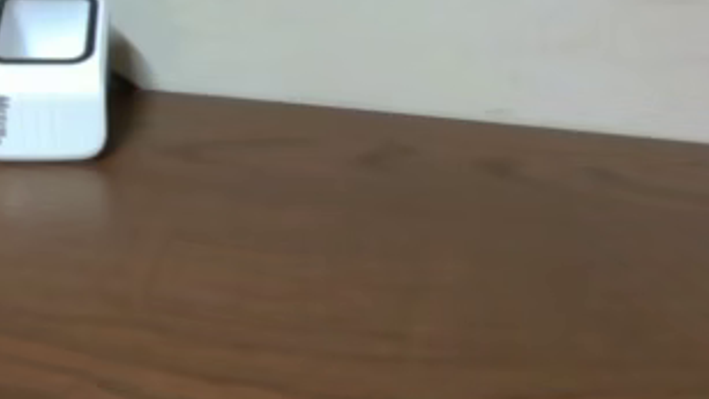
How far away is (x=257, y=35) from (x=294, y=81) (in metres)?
0.046

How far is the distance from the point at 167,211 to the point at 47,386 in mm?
155

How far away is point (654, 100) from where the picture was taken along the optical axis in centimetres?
59.0

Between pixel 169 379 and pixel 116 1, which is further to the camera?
pixel 116 1

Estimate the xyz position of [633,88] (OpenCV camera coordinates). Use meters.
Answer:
(0.207, -0.083, 0.586)

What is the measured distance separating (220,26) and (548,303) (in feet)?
1.058

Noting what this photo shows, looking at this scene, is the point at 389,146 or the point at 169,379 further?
the point at 389,146

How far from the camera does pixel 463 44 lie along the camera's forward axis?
573 mm

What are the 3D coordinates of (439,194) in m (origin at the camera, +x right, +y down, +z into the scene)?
(0.054, -0.003, 0.499)

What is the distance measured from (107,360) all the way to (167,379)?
0.031 meters

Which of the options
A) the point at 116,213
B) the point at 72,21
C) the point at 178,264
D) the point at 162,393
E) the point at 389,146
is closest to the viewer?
the point at 162,393

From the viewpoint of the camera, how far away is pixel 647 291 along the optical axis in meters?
0.428

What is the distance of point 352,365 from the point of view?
350mm

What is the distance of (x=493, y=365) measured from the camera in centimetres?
36.1

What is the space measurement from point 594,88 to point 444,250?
0.224m

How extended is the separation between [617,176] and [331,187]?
0.678ft

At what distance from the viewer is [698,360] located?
14.93 inches

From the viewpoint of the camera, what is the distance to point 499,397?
13.49 inches

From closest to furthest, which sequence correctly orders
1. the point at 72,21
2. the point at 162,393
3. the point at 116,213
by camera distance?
the point at 162,393 → the point at 116,213 → the point at 72,21

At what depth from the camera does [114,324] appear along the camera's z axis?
35.6 cm

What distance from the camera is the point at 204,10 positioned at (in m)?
0.565

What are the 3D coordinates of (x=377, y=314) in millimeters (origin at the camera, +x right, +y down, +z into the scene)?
(11, 59, 384)

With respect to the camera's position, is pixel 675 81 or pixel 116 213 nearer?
pixel 116 213
